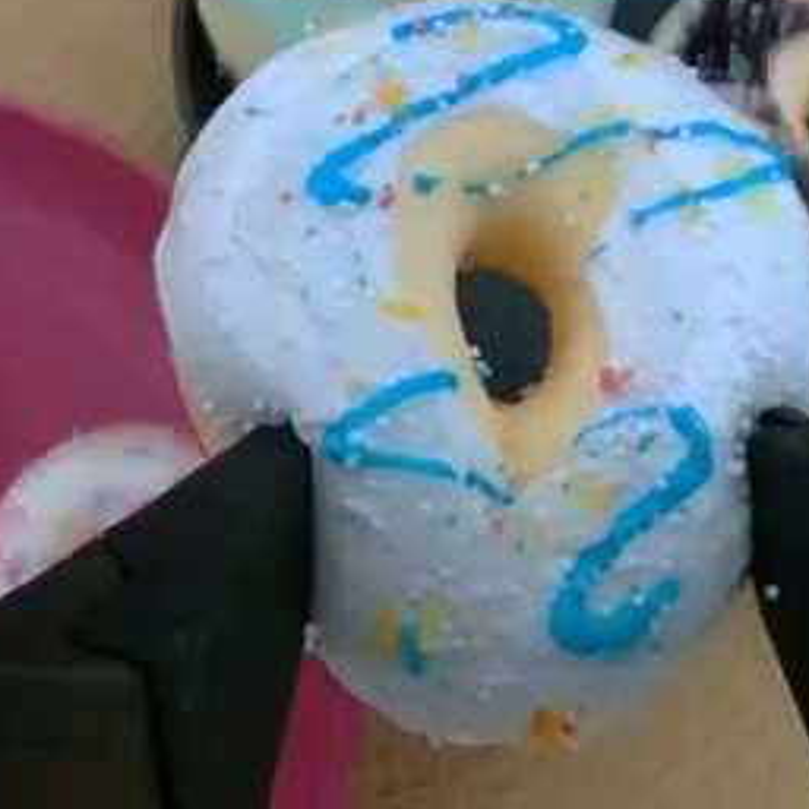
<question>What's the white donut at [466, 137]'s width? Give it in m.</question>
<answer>0.056</answer>
